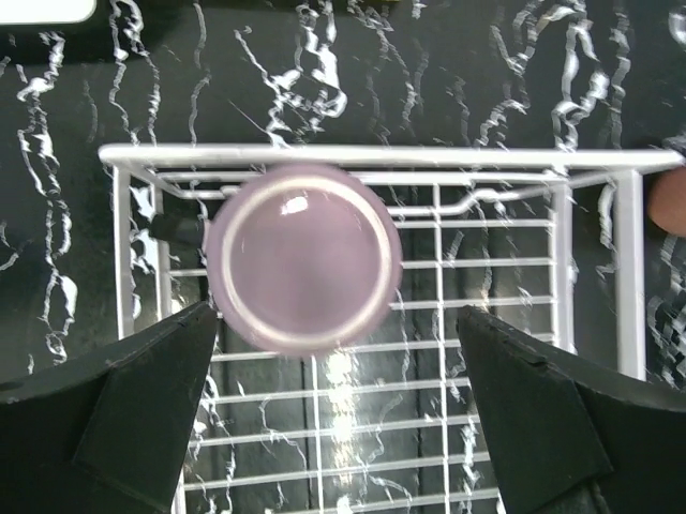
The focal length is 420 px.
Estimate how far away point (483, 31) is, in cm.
31.8
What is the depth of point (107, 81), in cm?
28.1
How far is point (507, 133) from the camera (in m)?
0.32
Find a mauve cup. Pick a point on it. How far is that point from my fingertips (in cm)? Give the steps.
Where the fingertips would meet: at (339, 315), depth ≈ 14.9 cm
Mauve cup: at (303, 252), depth ≈ 17.3 cm
Forward = object depth - fingertip depth = 17.3 - 14.9 = 2.4 cm
Right of the fingertips ≈ -1.5 cm
Down from the fingertips ≈ -2.3 cm
Total distance = sqrt(forward^2 + right^2 + down^2) = sqrt(2.4^2 + (-1.5)^2 + (-2.3)^2) = 3.6 cm
